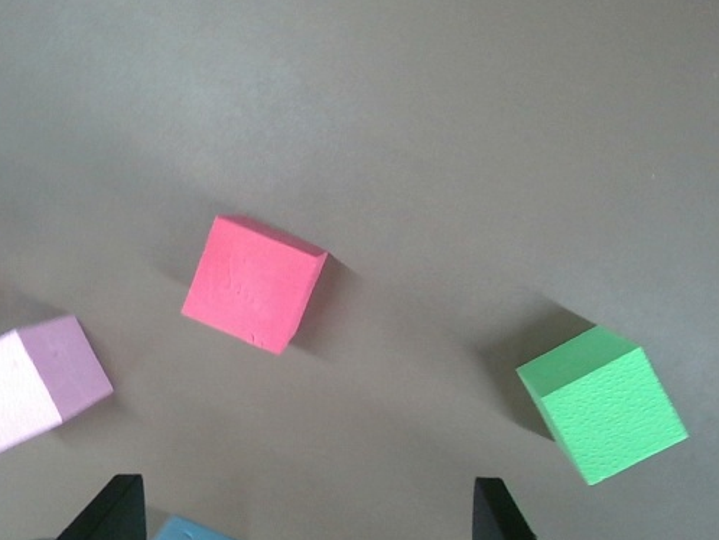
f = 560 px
(1) Which direction, left or right, should a viewer glance to move from the green block located at (601, 399) over to the pink block located at (257, 273) in this picture?
[A] left
[B] right
Solution: A
(2) Which side of the pink block located at (257, 273) would I tap, left or right as seen in the image, to move it closer to the green block located at (601, 399)?
[A] right
[B] left
Solution: B
